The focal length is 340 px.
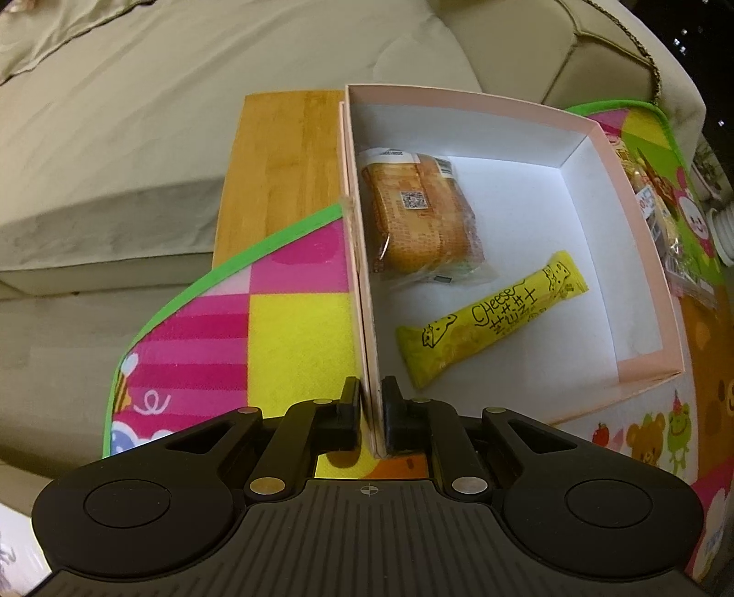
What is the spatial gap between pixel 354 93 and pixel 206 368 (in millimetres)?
194

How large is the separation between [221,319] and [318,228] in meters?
0.09

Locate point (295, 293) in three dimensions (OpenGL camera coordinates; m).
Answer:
(-0.046, 0.010, -0.210)

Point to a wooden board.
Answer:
(280,166)

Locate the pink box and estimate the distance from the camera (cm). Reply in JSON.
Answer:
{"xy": [642, 257], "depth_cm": 18.1}

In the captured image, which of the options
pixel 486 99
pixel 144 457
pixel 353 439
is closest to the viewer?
pixel 144 457

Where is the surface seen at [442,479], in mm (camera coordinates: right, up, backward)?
(15, -35, -63)

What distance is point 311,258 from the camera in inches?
8.56

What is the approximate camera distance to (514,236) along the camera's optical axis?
0.22m

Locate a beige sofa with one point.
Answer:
(138, 129)

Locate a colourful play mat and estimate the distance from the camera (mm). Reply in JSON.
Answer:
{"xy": [275, 312], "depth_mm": 206}

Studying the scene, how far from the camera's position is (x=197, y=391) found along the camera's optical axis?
0.19m

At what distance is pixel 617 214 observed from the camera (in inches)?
7.86

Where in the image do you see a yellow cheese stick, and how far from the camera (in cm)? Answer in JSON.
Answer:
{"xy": [491, 322], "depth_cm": 19.7}

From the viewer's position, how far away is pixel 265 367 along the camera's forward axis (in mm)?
196

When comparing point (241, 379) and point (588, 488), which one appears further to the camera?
point (241, 379)

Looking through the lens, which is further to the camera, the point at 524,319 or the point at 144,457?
the point at 524,319

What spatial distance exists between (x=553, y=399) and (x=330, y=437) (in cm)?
16.0

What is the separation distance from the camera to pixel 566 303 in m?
0.21

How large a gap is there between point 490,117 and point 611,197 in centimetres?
11.2

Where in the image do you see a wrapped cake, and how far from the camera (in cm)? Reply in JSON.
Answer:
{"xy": [420, 216], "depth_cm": 19.8}

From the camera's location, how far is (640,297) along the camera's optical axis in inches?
7.27

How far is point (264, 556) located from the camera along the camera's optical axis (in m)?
0.04
